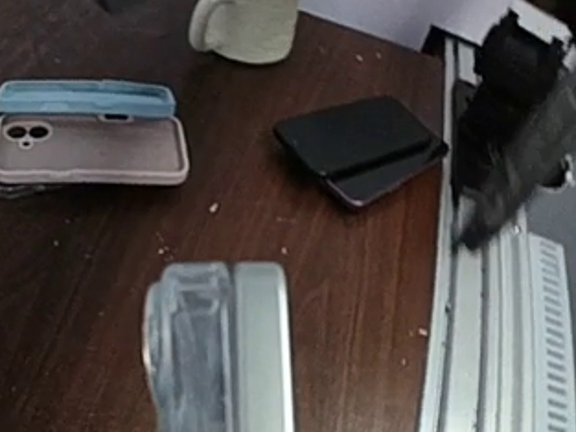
The distance from the camera to the surface at [313, 289] is 18 inches.
The distance from the camera to the surface at [332, 425] is 15 inches.
The distance from the camera to the surface at [400, 217] is 21 inches.
